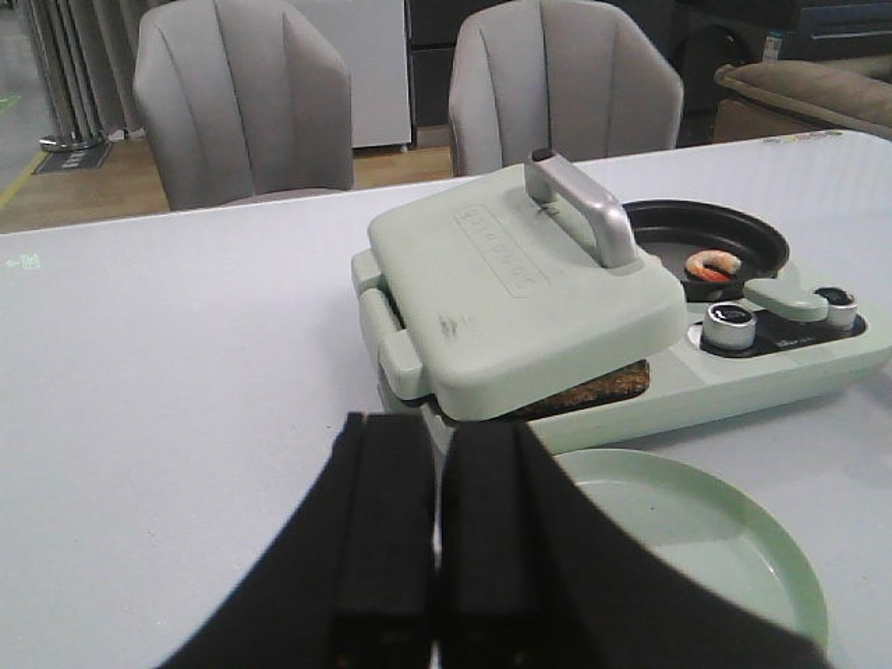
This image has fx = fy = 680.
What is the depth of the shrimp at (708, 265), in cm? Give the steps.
Physical span ~ 4.4 cm
Edges: (685, 265), (740, 265)
Span in pixels = 740 - 685 = 55 px
Distance = focal length * physical span / span in pixels = 680 * 4.4 / 55 = 54.4 cm
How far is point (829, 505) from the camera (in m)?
0.428
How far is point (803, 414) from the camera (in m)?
0.501
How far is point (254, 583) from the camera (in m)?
0.072
